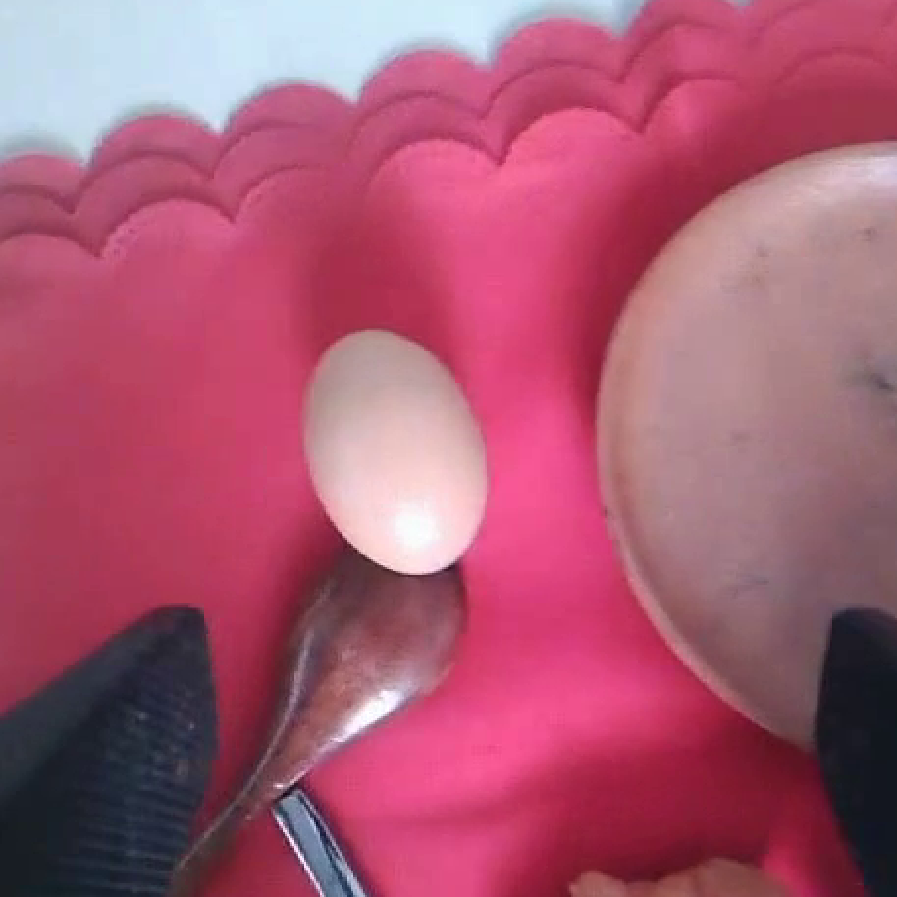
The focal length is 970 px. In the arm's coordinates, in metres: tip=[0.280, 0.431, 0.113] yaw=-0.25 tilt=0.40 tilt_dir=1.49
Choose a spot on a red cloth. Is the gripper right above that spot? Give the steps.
Red cloth: at (128, 426)
Spot straight below the gripper: (544, 558)
Gap right in the image ≈ -0.109 m
Gap up in the image ≈ 0.031 m
Image right, in the arm's axes = (cos(yaw), sin(yaw)) = (cos(-0.25), sin(-0.25)) = (0.969, -0.247)
Image up, in the arm's axes = (-sin(yaw), cos(yaw)) = (0.247, 0.969)
Move = gap right · image right + gap up · image up = -0.109 · (0.969, -0.247) + 0.031 · (0.247, 0.969) = (-0.098, 0.057) m
New position = tip + move = (0.280, 0.431) + (-0.098, 0.057) = (0.182, 0.488) m
Distance to move = √((-0.098)² + 0.057²) = 0.113 m
Lined up (within 0.02 m)? 0.113 ≥ 0.02, so no
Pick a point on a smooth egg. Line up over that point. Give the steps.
Smooth egg: at (395, 452)
Spot straight below the gripper: (544, 558)
Gap right in the image ≈ -0.032 m
Gap up in the image ≈ 0.026 m
Image right, in the arm's axes = (cos(yaw), sin(yaw)) = (cos(-0.25), sin(-0.25)) = (0.969, -0.247)
Image up, in the arm's axes = (-sin(yaw), cos(yaw)) = (0.247, 0.969)
Move = gap right · image right + gap up · image up = -0.032 · (0.969, -0.247) + 0.026 · (0.247, 0.969) = (-0.025, 0.033) m
New position = tip + move = (0.280, 0.431) + (-0.025, 0.033) = (0.255, 0.464) m
Distance to move = √((-0.025)² + 0.033²) = 0.041 m
Lined up before the move (within 0.02 m)? 0.041 ≥ 0.02, so no
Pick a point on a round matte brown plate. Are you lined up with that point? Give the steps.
Round matte brown plate: at (892, 426)
Spot straight below the gripper: (544, 558)
Gap right in the image ≈ 0.086 m
Gap up in the image ≈ 0.035 m
Image right, in the arm's axes = (cos(yaw), sin(yaw)) = (cos(-0.25), sin(-0.25)) = (0.969, -0.247)
Image up, in the arm's axes = (-sin(yaw), cos(yaw)) = (0.247, 0.969)
Move = gap right · image right + gap up · image up = 0.086 · (0.969, -0.247) + 0.035 · (0.247, 0.969) = (0.092, 0.013) m
New position = tip + move = (0.280, 0.431) + (0.092, 0.013) = (0.372, 0.444) m
Distance to move = √(0.092² + 0.013²) = 0.093 m
Lined up (within 0.02 m)? 0.093 ≥ 0.02, so no
